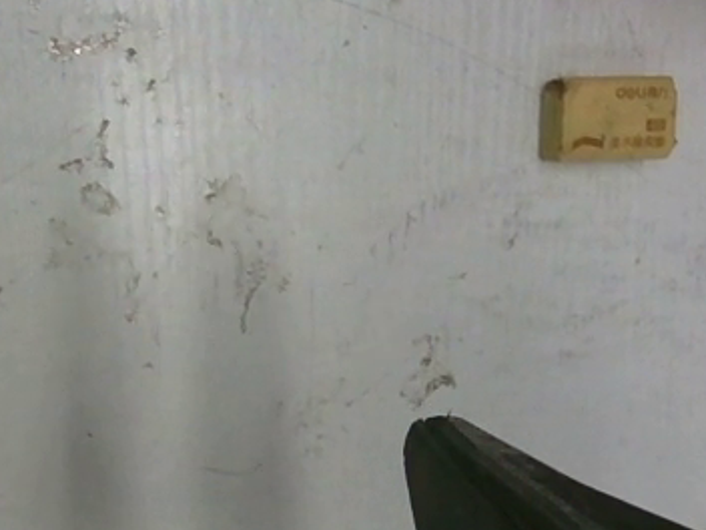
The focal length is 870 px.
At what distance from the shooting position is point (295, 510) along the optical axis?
24.9 cm

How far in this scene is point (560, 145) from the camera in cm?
24.8

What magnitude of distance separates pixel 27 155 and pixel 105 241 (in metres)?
0.030

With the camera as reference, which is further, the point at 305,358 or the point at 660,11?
the point at 660,11

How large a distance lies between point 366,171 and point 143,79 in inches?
2.56

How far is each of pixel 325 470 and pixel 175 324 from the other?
0.202ft

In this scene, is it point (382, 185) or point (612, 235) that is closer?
point (382, 185)

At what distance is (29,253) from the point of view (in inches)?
8.62

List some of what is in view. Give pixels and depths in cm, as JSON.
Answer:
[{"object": "small tan block", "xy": [608, 117], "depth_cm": 25.0}]

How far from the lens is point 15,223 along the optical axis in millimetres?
217

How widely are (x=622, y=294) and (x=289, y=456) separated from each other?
0.355ft

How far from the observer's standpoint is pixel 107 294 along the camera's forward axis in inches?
8.91

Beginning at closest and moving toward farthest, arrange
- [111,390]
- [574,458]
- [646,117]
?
[111,390], [646,117], [574,458]

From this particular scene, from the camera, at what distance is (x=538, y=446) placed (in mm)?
270

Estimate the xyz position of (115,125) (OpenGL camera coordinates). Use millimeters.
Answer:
(-62, 36, -222)

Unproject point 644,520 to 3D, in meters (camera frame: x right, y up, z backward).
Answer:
(0.031, -0.028, -0.100)

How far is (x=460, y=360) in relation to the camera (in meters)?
0.259

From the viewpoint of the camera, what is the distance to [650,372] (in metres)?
0.278
